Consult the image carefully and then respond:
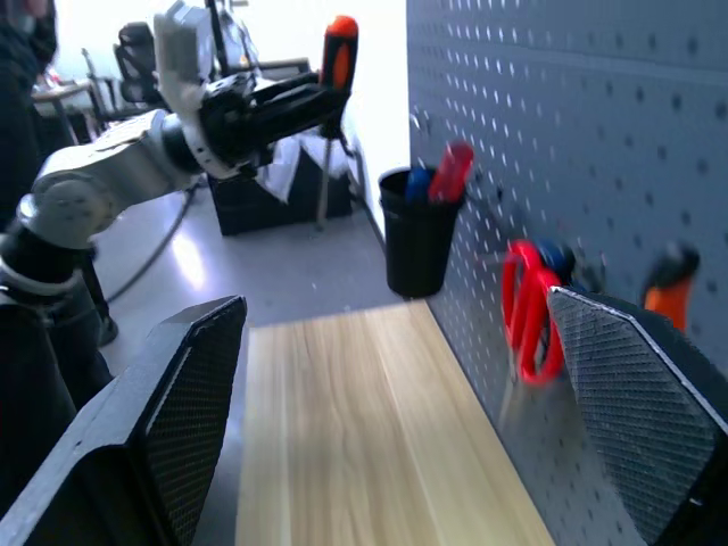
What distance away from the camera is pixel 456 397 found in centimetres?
55.2

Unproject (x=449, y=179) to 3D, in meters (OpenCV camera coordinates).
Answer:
(0.076, -0.076, 0.372)

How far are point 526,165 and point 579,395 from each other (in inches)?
10.91

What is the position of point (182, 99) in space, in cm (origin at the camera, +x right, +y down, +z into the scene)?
(-12.9, -12.5, 32.7)

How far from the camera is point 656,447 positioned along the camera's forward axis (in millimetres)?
68

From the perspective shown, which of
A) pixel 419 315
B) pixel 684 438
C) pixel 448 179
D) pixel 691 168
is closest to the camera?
pixel 684 438

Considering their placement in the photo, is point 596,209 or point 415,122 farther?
point 415,122

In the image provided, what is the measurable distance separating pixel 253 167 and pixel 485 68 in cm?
20.9

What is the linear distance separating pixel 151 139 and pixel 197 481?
34.2 cm

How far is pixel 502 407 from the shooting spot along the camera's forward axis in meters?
0.485

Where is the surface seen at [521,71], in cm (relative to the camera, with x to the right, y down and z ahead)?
(11.7, -14.2, 31.8)

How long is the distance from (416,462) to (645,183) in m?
0.366

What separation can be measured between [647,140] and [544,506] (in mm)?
342

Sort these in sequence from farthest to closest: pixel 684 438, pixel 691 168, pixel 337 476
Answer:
pixel 337 476 → pixel 691 168 → pixel 684 438

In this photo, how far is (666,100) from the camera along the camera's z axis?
0.207 m

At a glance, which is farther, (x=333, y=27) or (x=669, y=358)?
(x=333, y=27)

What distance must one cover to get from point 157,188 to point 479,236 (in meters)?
0.300

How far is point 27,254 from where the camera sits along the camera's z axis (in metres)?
0.361

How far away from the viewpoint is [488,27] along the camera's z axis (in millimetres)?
355

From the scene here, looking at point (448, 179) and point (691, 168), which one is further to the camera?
point (448, 179)

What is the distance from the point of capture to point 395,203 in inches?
15.44

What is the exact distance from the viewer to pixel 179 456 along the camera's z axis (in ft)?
0.221

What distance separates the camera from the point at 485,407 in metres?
0.534
